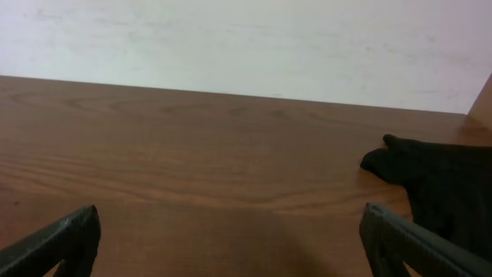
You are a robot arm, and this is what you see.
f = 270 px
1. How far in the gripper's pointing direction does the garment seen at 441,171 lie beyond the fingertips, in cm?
around 24.7 cm
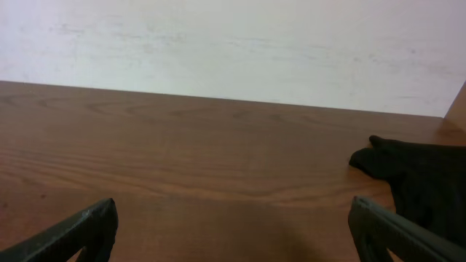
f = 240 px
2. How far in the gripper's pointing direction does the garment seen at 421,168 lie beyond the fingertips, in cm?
around 24.8 cm
